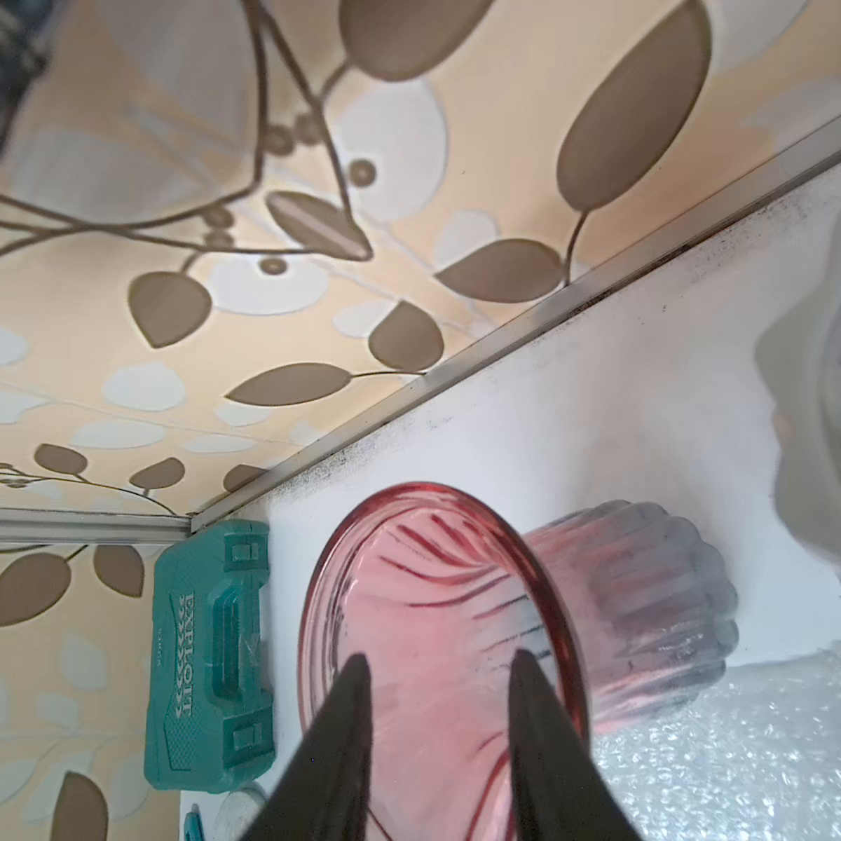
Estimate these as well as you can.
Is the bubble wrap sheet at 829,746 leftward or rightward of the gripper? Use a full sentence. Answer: The side of the gripper that the bubble wrap sheet at 829,746 is on is the right.
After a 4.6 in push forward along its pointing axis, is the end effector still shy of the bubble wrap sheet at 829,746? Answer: no
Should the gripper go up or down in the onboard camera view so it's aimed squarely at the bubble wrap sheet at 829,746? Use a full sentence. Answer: To face the bubble wrap sheet at 829,746 head-on, the arm should shift in its camera frame down.
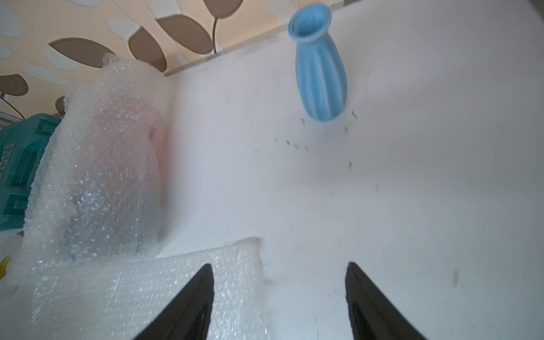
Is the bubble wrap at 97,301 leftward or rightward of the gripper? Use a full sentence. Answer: The side of the gripper that the bubble wrap at 97,301 is on is the left.
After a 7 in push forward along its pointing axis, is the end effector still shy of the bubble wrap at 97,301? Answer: no
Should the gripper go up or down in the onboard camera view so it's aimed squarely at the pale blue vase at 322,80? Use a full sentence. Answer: To face the pale blue vase at 322,80 head-on, the arm should shift in its camera frame up.
